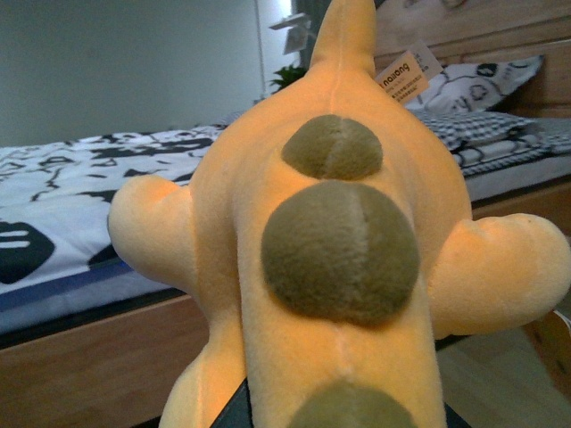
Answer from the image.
Input: Does the gap between the lens and the point at (470, 253) exceed 8 inches? Write 1 for yes and 0 for no.
Output: 0
Input: How far from the camera would you say the soft yellow-orange plush animal near (339, 242) is in inches? A rough figure will do.
Output: approximately 2 inches
Input: What's the z-distance of the point at (466, 221) from the camera in inches? A rough figure will do.
Output: approximately 5 inches
Input: For the log: distance between the point at (512, 263) and the soft yellow-orange plush animal near (339, 242) in inches? A rough figure will do.
Output: approximately 4 inches
Input: How far does the point at (259, 346) lie from the point of view of this shot in inches? A rough figure will do.
Output: approximately 2 inches
Input: So how far away from us is the point at (447, 158) in this picture in inches? A rough figure will do.
Output: approximately 5 inches
Input: how far the point at (455, 274) from the point at (259, 346)
Measure in inches. A rough figure will do.
Output: approximately 3 inches
Input: How far is the point at (499, 266) from where the picture was taken in inches? A rough figure will do.
Output: approximately 5 inches
